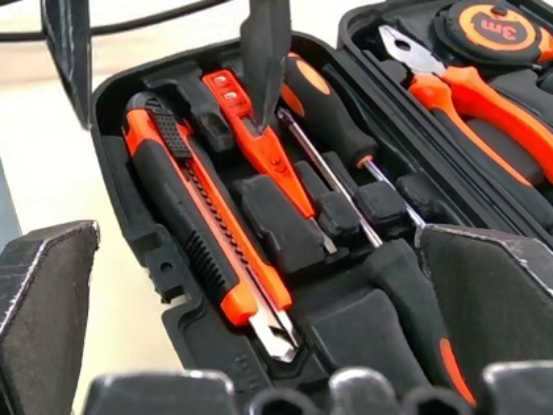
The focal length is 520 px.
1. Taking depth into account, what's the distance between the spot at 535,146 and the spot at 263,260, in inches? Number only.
5.7
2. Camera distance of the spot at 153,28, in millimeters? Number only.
332
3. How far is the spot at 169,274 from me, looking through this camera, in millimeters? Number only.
200
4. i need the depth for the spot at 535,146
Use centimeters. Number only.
26.4
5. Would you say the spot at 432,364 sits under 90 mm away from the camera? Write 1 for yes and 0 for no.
0
